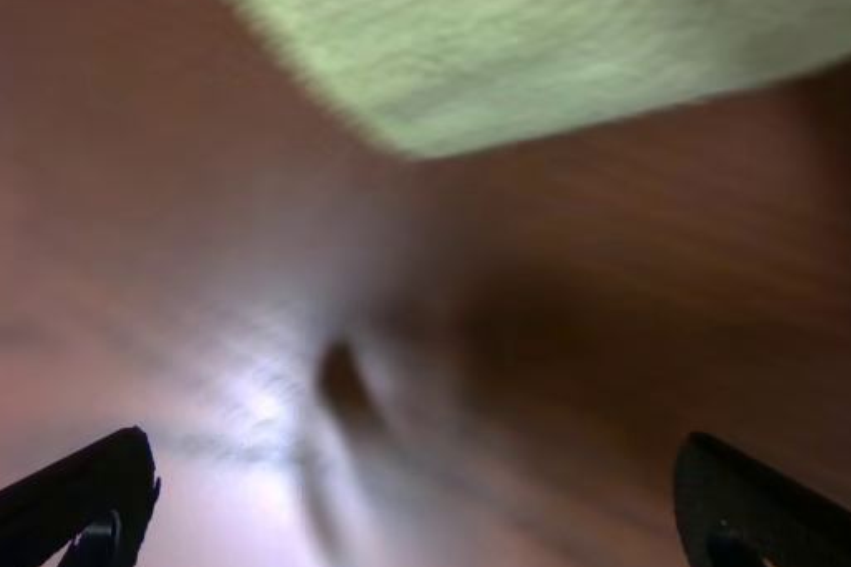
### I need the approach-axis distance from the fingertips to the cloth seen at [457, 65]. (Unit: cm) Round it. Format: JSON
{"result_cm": 6}

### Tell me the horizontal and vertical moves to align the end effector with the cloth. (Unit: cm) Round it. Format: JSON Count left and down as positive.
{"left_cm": -1, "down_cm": -6}

